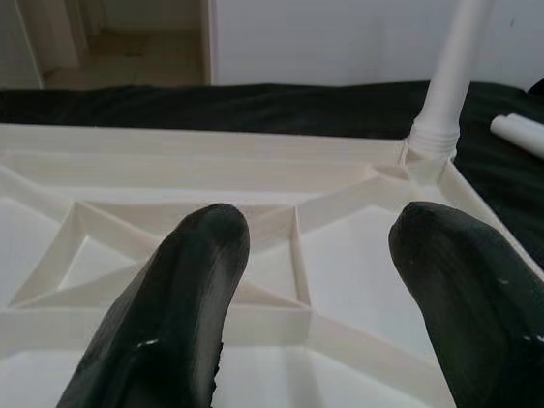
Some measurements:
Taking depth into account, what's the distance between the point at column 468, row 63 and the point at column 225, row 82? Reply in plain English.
It comes to 489 mm.
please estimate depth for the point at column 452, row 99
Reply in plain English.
I'd say 381 mm.
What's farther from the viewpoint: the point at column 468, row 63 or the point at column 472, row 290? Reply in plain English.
The point at column 468, row 63 is the farther one.
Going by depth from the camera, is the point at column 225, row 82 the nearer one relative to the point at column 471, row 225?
nope
